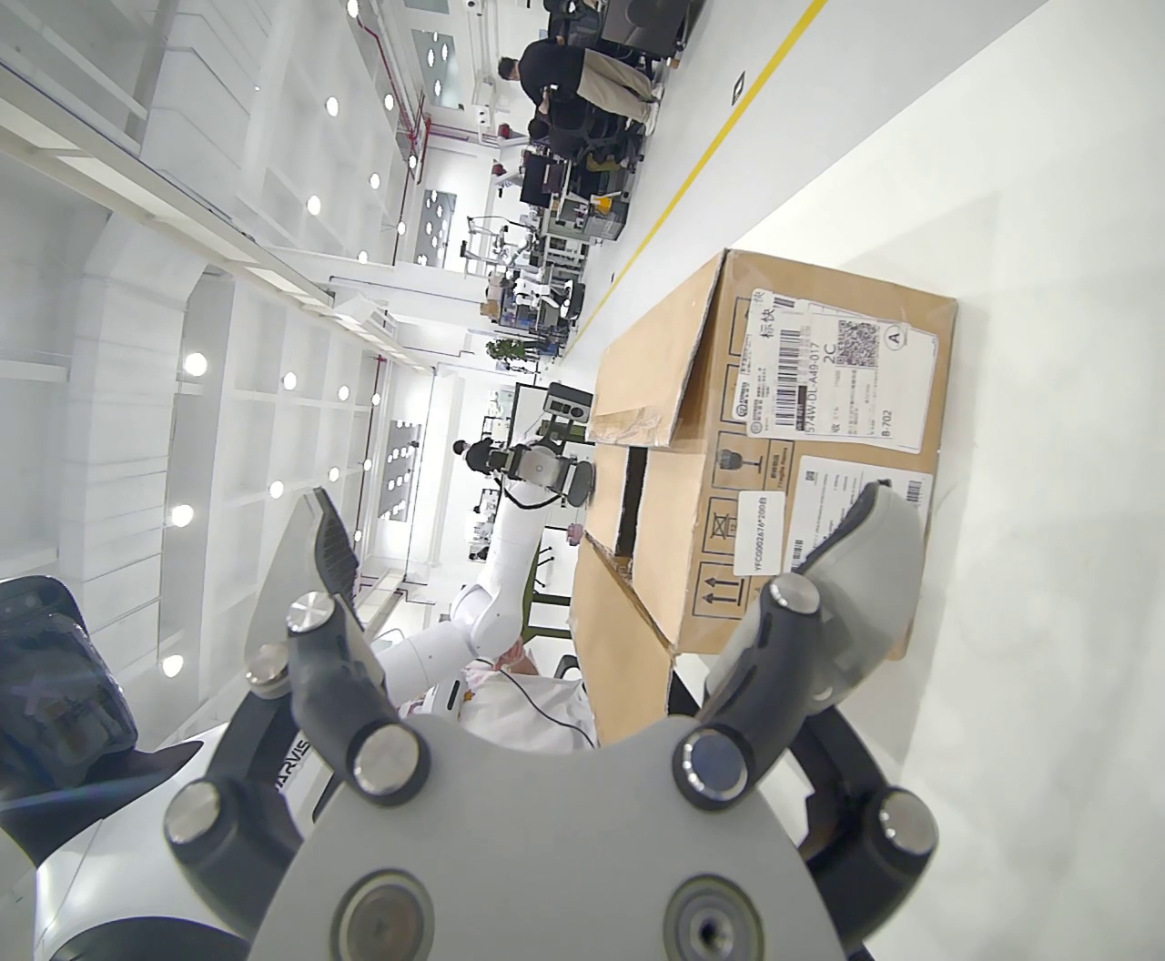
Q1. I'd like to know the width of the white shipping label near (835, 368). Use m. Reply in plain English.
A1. Around 0.079 m across.

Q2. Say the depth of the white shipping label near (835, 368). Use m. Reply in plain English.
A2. The camera is 0.256 m from the white shipping label near (835, 368).

